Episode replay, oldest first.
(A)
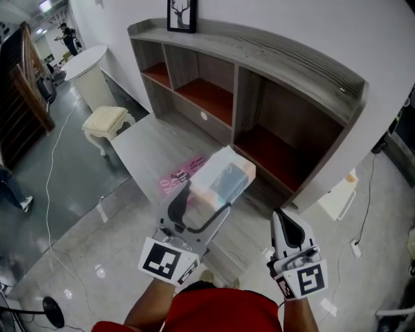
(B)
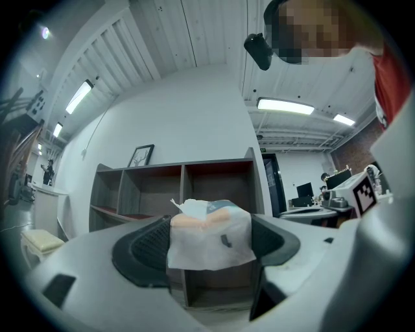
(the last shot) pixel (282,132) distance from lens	2.2 metres
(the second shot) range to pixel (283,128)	2.1 metres
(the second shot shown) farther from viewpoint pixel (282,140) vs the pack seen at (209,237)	pixel (282,140)
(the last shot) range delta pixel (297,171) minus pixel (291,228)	2.6 metres
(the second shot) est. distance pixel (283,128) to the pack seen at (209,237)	3.0 metres
